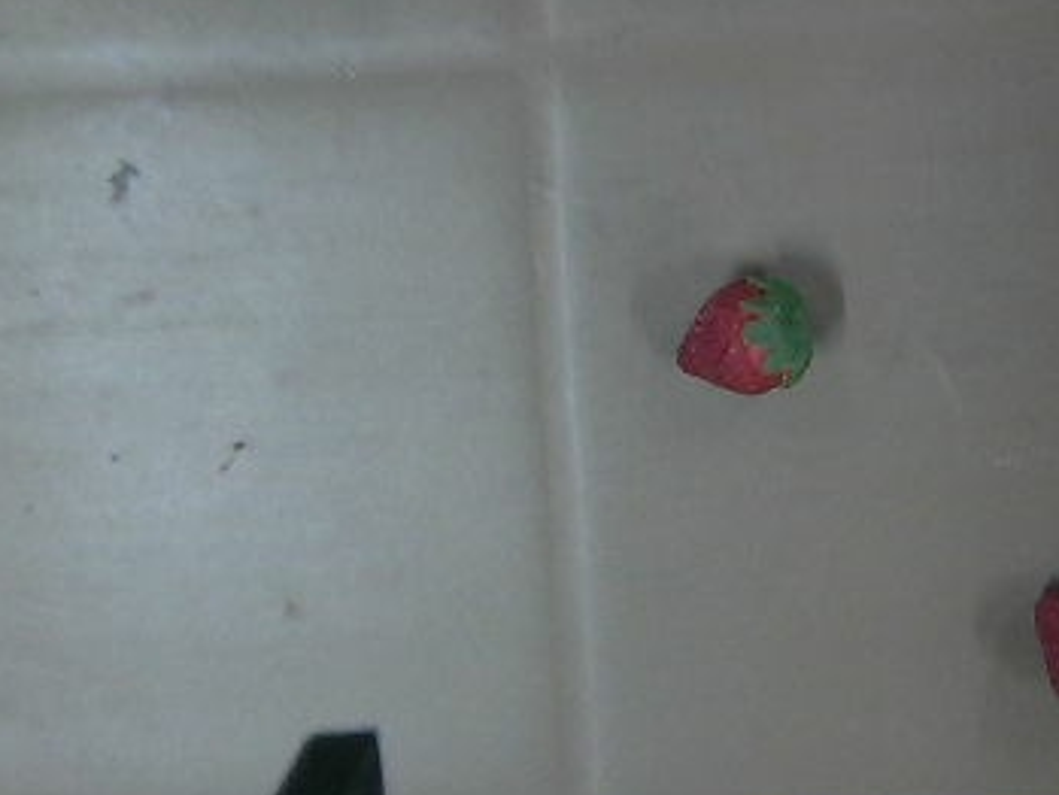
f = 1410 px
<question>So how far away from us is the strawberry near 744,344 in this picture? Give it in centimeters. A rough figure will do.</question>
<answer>37 centimeters</answer>
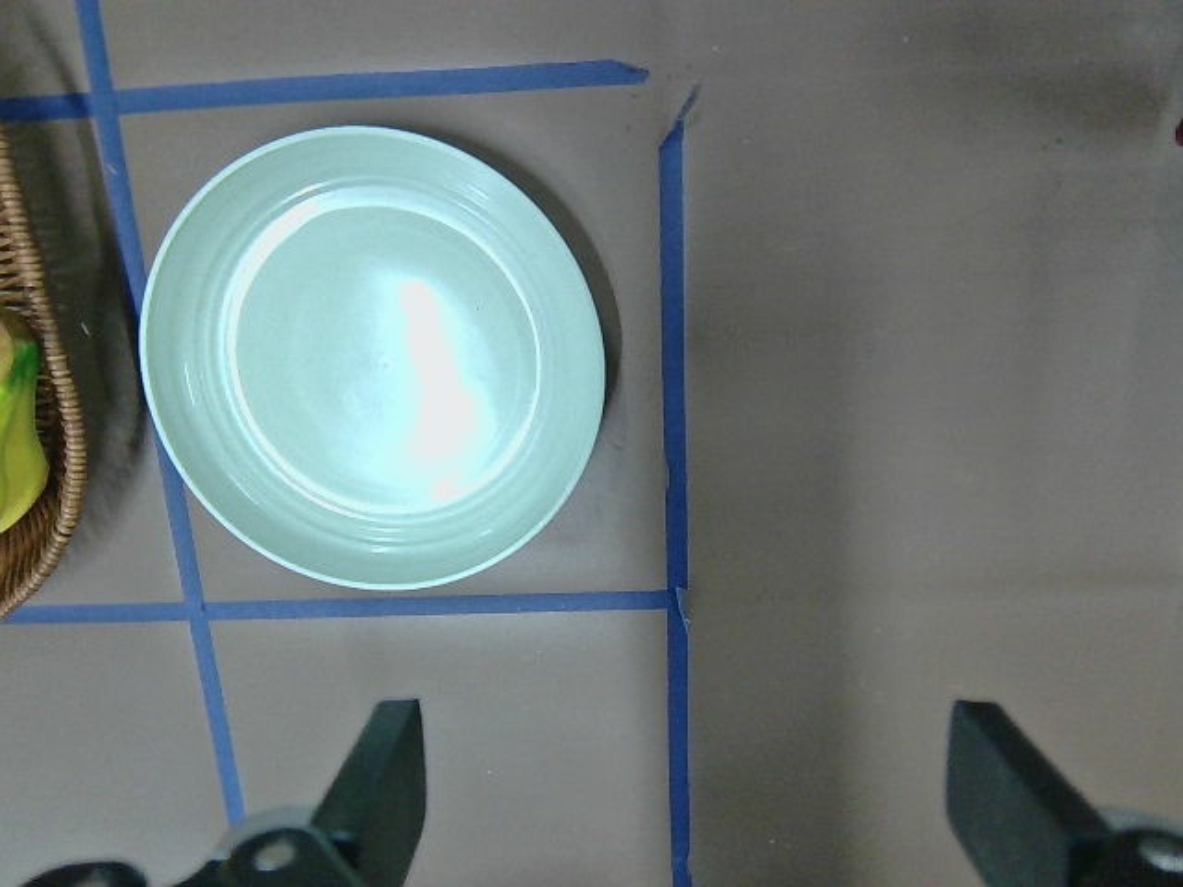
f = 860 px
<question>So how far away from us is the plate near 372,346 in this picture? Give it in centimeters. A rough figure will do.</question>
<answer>38 centimeters</answer>
